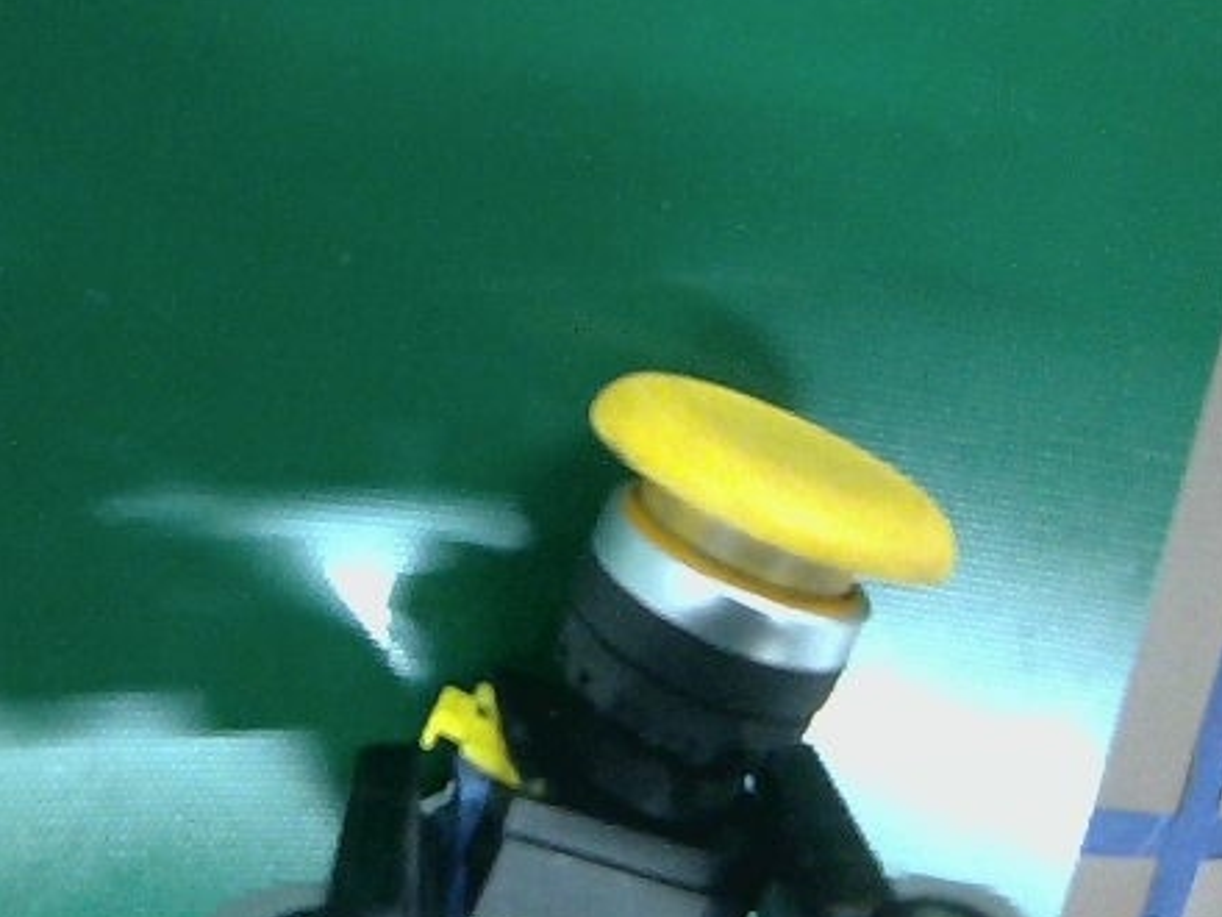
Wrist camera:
**Whats the length of the yellow-capped push button at pixel <751, 482>
Report lengths in m. Answer in a sentence.**
I'd put the yellow-capped push button at pixel <751, 482> at 0.040 meters.

**What is the distance between the camera and the yellow-capped push button at pixel <751, 482>? Report lengths in m. Answer in a sentence.**
Its depth is about 0.128 meters.

